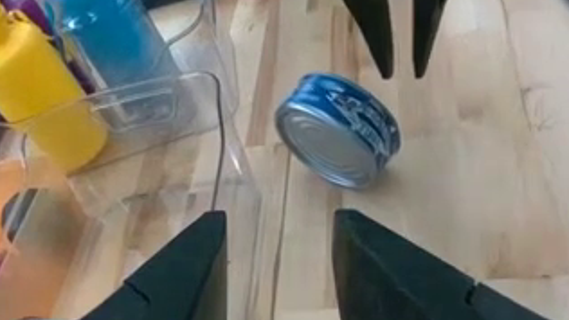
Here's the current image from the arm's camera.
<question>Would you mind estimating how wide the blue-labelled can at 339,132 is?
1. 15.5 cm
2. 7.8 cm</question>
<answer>2</answer>
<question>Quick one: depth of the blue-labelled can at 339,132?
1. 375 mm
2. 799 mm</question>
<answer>1</answer>
